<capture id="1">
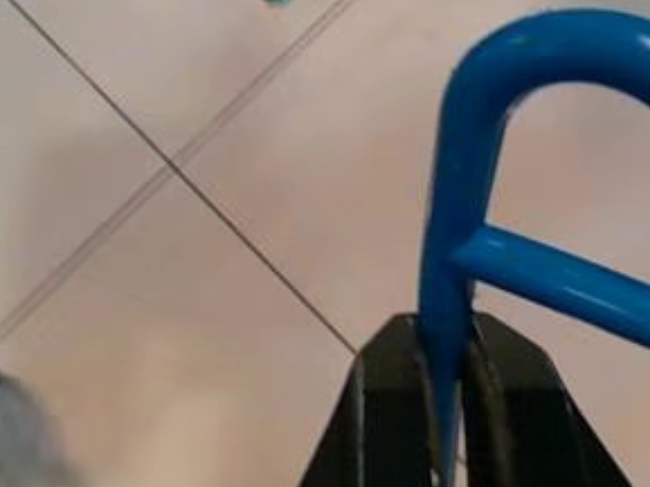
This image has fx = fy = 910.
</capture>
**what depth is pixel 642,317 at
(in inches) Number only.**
3.4

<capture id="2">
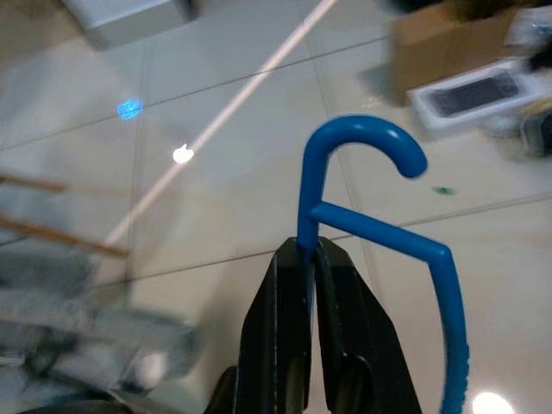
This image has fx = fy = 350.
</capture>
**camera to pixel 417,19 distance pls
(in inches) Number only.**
31.1

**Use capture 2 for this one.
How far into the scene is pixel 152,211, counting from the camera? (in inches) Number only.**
35.1

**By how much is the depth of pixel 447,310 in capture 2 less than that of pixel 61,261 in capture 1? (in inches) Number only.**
31.1

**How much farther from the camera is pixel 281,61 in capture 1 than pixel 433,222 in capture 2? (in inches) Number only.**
7.2

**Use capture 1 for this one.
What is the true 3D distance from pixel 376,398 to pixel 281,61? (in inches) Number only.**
32.8

